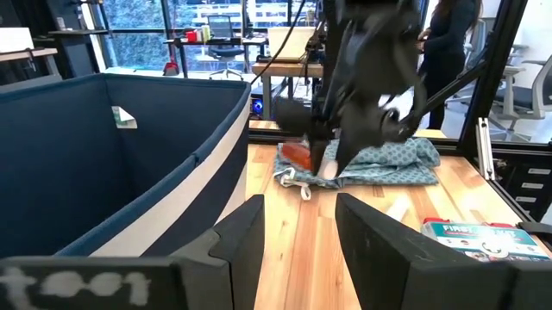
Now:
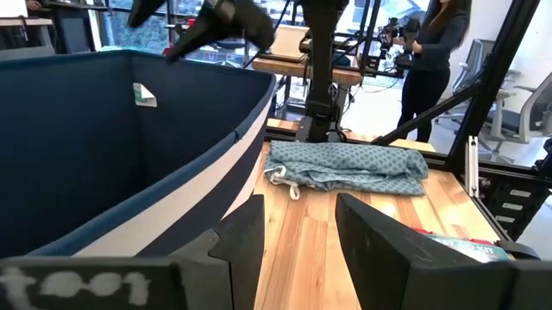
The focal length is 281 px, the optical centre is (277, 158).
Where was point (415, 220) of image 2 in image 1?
[430, 209]
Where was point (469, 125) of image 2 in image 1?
[477, 107]
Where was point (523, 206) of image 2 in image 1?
[544, 184]
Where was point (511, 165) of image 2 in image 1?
[527, 143]
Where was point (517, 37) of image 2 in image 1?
[517, 12]
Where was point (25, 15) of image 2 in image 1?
[31, 47]
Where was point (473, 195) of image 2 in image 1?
[489, 177]
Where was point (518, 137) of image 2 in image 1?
[532, 113]
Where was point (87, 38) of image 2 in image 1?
[92, 62]
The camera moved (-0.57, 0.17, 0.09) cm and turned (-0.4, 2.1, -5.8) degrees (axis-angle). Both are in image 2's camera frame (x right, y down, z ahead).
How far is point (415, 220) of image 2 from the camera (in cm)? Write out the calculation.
Same point in image 1: (430, 209)
Lens distortion: small
Without the rotation = (430, 209) rotated by (0.4, -2.1, 5.8) degrees = (411, 220)
Parallax in x = 411 − 415 = -4 px, too small to triangulate
Estimated depth ≈ 54.2 cm
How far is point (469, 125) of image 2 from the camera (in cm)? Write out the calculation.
Same point in image 1: (477, 107)
Lens distortion: small
Without the rotation = (477, 107) rotated by (0.4, -2.1, 5.8) degrees = (466, 126)
Parallax in x = 466 − 469 = -3 px, too small to triangulate
Estimated depth ≈ 67.5 cm
